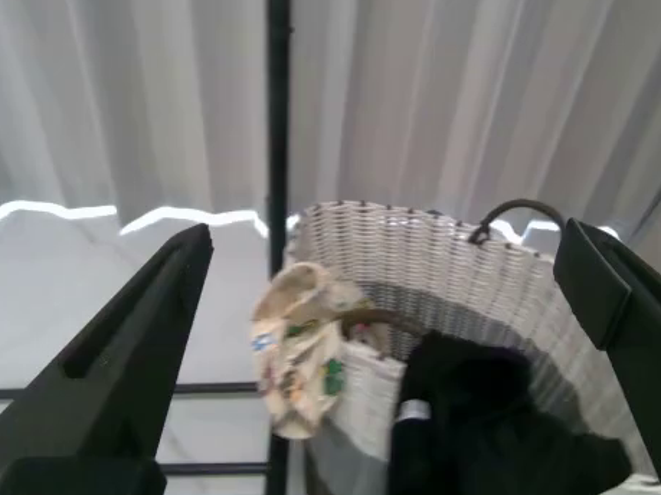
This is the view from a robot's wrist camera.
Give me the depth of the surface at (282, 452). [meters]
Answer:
Approx. 0.816 m
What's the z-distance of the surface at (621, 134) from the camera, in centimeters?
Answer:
Approx. 140.4 cm
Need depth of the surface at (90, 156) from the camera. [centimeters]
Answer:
Approx. 133.1 cm
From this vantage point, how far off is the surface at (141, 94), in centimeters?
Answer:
Approx. 122.6 cm
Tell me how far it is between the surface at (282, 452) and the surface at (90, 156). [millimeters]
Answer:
Approx. 1001 mm
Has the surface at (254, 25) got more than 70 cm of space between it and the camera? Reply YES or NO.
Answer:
YES
